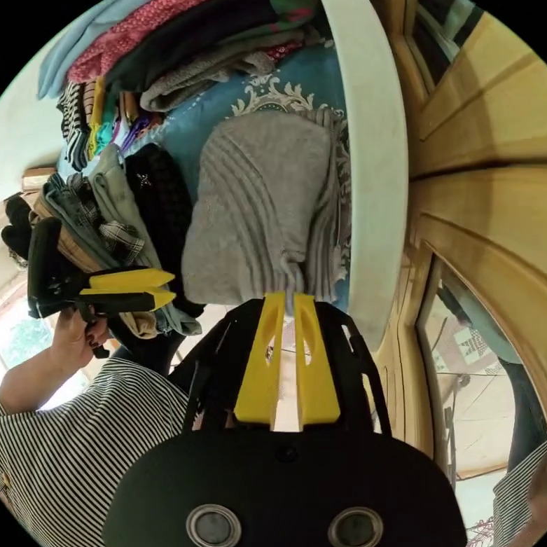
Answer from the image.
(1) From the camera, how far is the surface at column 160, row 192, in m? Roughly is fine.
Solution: From the lens, the surface at column 160, row 192 is about 0.40 metres away.
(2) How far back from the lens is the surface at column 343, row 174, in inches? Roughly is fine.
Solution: The camera sees the surface at column 343, row 174 at a depth of 12 inches.
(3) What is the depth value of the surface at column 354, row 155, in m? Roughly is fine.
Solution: The camera is separated from the surface at column 354, row 155 by 0.09 metres.
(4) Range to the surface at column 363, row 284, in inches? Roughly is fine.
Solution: The range from the camera to the surface at column 363, row 284 is 5 inches.
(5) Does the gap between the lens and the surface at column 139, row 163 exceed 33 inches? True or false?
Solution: false
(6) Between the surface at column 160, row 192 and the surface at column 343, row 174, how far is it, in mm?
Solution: Going straight from the surface at column 343, row 174 to the surface at column 160, row 192 covers 389 millimetres.
